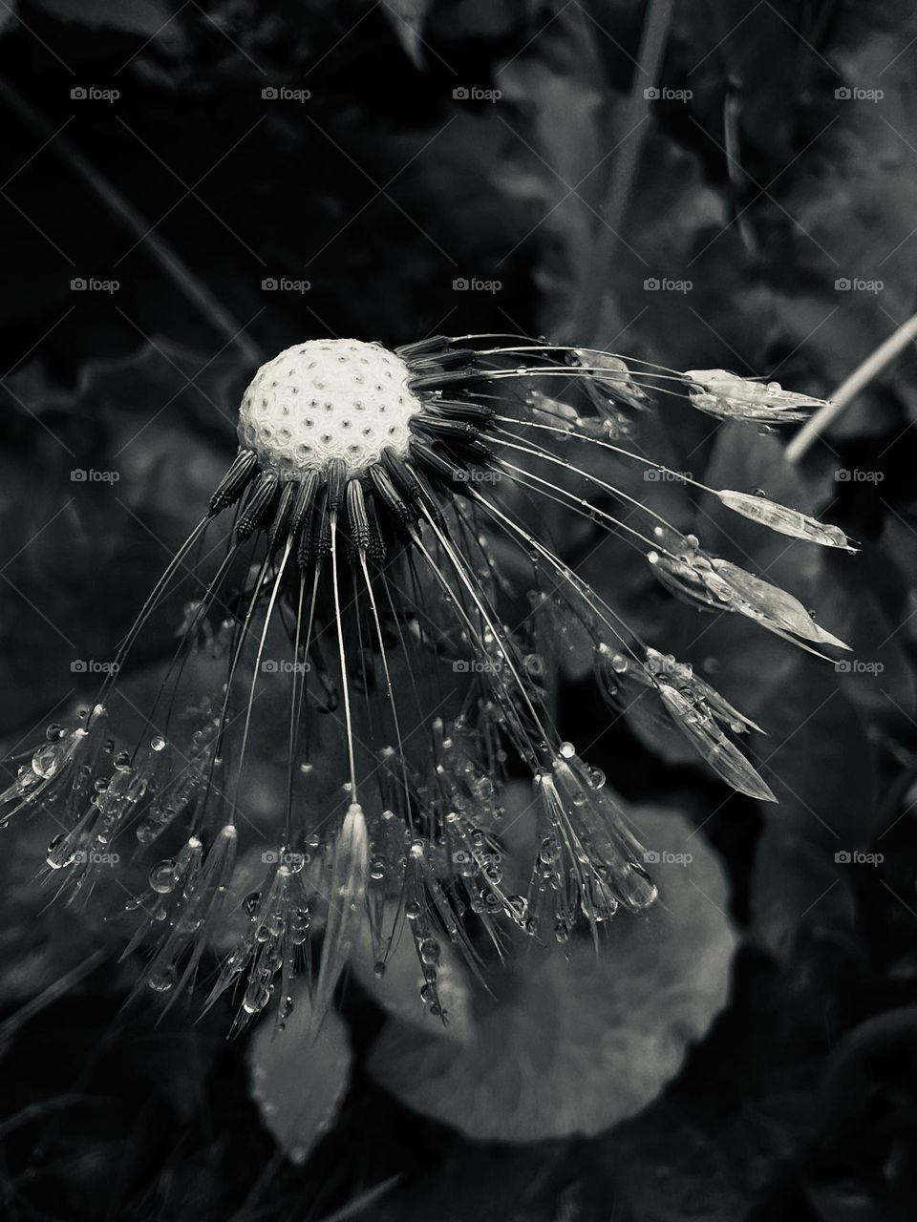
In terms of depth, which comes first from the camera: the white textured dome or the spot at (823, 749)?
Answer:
The white textured dome.
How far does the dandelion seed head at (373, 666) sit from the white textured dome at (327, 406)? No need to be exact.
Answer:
2 centimetres.
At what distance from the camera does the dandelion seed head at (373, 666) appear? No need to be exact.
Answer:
10 centimetres.
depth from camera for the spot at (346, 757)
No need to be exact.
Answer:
10 centimetres.
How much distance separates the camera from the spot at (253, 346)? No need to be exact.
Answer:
10 centimetres.
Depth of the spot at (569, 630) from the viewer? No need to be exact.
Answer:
10 centimetres.
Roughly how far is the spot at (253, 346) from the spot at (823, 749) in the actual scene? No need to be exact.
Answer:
4 centimetres.
